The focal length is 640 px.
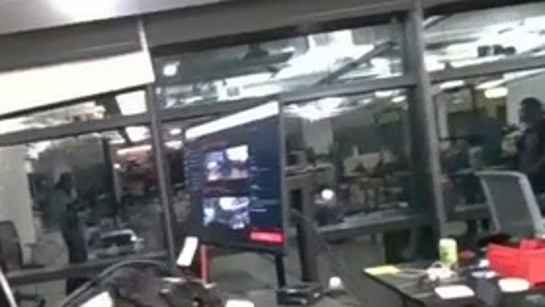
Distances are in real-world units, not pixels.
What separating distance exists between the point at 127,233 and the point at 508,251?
193.4 centimetres

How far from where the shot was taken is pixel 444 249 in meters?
2.921

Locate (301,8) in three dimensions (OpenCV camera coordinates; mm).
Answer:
(141, -799, 3756)

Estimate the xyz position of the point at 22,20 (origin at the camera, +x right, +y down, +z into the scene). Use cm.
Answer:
(-139.9, -75.3, 345.4)

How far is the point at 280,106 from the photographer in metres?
1.329

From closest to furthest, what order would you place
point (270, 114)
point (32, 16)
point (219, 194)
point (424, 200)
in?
point (270, 114) → point (219, 194) → point (32, 16) → point (424, 200)

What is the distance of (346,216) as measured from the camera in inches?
148.18

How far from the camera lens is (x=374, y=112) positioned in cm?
383.6

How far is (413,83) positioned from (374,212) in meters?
0.765

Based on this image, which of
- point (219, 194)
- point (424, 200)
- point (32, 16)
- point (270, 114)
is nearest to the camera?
point (270, 114)

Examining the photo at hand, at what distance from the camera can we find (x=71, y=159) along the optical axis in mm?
3501

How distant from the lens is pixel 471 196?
3.949m

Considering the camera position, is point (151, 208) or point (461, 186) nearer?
point (151, 208)

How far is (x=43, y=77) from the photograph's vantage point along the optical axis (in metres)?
3.493

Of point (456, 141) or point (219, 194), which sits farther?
point (456, 141)

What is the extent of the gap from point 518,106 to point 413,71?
65.8cm

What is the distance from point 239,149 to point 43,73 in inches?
94.45

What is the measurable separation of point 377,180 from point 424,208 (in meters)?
0.321

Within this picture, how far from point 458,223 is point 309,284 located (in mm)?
2390

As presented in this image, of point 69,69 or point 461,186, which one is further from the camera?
point 461,186

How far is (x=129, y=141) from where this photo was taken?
3.561 metres

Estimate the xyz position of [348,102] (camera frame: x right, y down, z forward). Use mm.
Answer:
(411, -278, 3815)

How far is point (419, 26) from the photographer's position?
3.884 m
